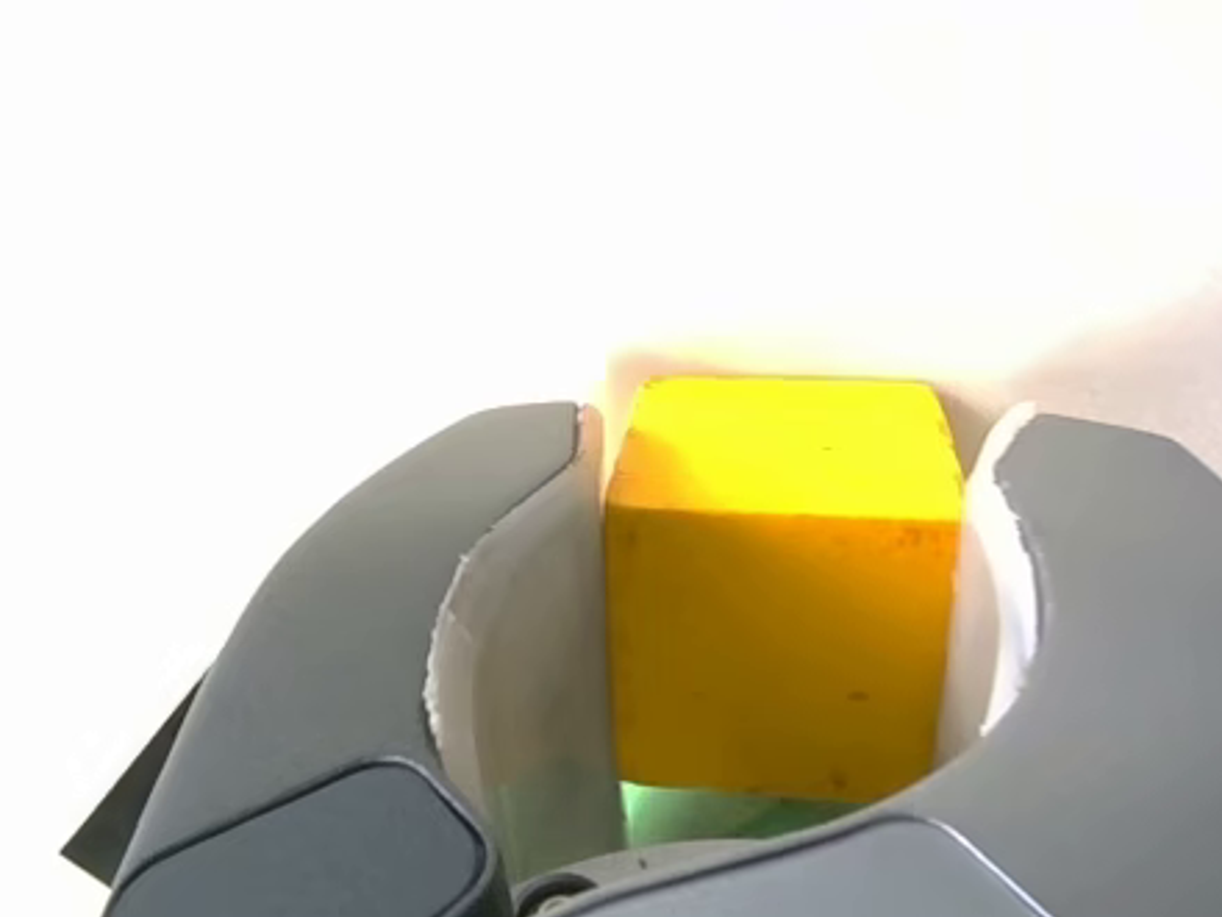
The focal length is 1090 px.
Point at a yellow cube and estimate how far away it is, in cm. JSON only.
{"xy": [781, 512], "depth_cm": 11.5}
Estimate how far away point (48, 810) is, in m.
0.227
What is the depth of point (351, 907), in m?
0.065
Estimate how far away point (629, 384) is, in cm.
15.8
